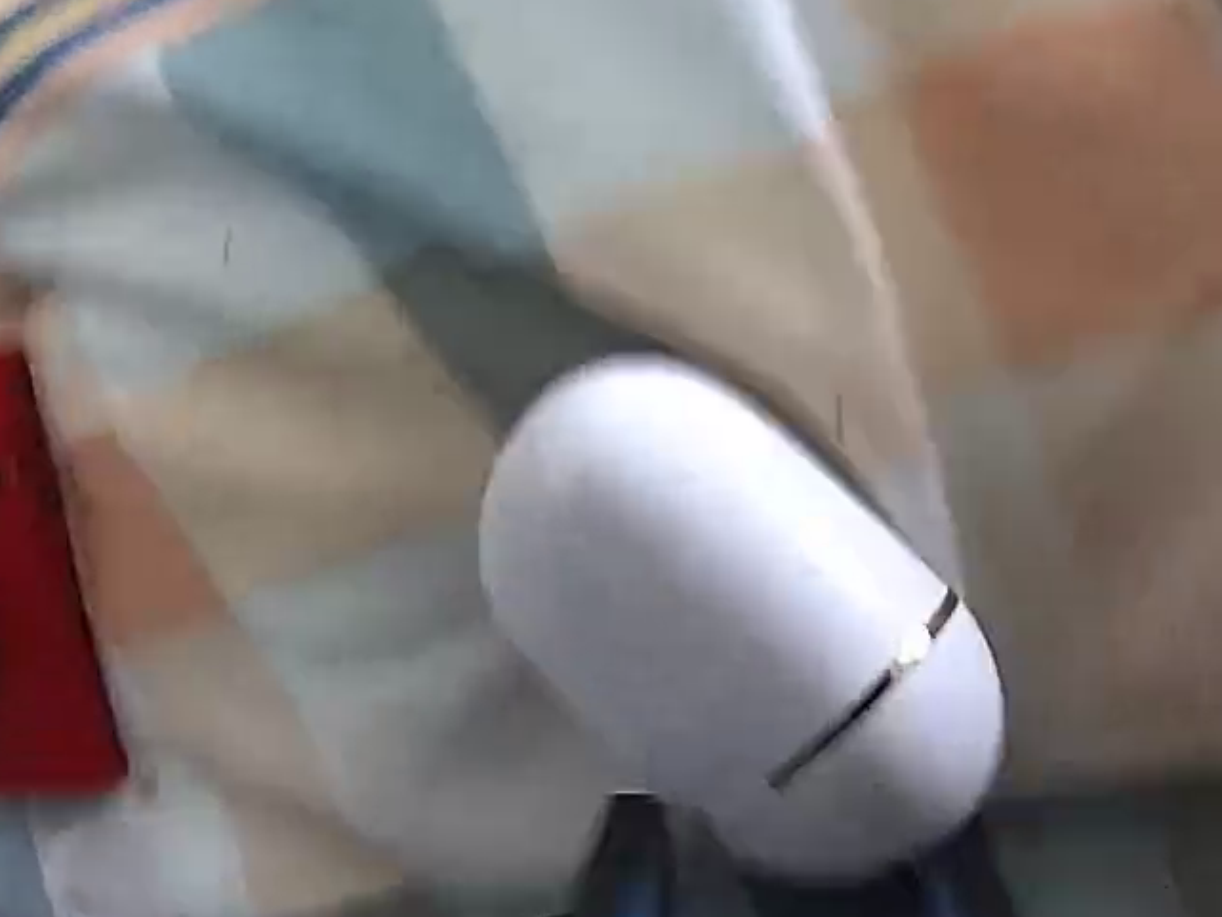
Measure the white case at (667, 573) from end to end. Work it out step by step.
Actual span ≈ 5.0 cm
Opposite edges: (517, 424), (939, 845)
Apparent span = √((939 - 517)² + (845 - 424)²) = 596 px
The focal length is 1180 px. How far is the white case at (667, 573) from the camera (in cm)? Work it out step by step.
Depth = focal length · actual span / apparent span = 1180 · 5.0 / 596 = 9.9 cm
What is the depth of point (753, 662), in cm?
9.3
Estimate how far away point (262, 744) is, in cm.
12.5
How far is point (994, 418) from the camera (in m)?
0.091
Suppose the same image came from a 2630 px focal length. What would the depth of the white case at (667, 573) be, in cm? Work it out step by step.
Depth = focal length · actual span / apparent span = 2630 · 5.0 / 596 = 22.1 cm
